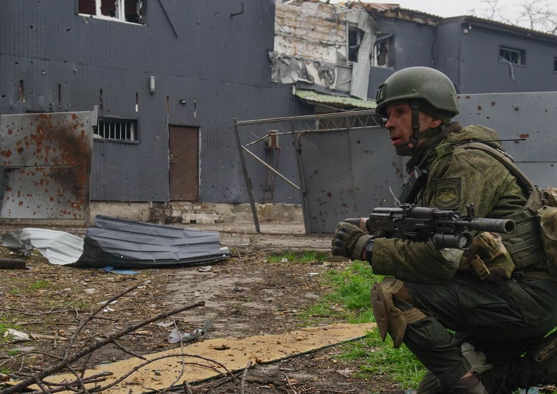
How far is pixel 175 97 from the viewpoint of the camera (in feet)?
60.6

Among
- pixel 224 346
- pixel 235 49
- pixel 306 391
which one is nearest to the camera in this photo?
pixel 306 391

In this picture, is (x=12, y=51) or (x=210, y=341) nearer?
(x=210, y=341)

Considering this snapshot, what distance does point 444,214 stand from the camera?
257cm

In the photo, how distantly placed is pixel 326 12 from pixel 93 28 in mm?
7404

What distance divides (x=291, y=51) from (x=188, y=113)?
395 centimetres

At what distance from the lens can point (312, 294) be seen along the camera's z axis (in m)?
6.87

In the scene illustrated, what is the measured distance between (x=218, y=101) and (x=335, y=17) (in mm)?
4999

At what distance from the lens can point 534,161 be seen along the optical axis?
9.75 metres

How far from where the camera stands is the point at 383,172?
9871 millimetres

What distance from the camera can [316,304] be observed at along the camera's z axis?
20.5 feet

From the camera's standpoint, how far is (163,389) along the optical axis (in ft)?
9.88

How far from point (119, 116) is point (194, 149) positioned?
2316 millimetres

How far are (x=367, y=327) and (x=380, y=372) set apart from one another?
1102mm

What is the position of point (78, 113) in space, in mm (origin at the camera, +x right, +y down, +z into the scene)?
(-3354, -1399, 11407)

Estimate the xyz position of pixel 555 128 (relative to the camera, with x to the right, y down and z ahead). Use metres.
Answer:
(4.00, -0.99, 9.63)

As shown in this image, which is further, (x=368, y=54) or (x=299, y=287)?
(x=368, y=54)

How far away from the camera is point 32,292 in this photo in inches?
256

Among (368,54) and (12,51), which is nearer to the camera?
(12,51)

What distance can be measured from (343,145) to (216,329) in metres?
5.34

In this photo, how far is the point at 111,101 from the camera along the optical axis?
17529 millimetres

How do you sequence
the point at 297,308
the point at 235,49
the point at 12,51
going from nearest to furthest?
the point at 297,308 → the point at 12,51 → the point at 235,49

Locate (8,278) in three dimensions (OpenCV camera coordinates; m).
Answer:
(-2.83, 0.86, 7.05)
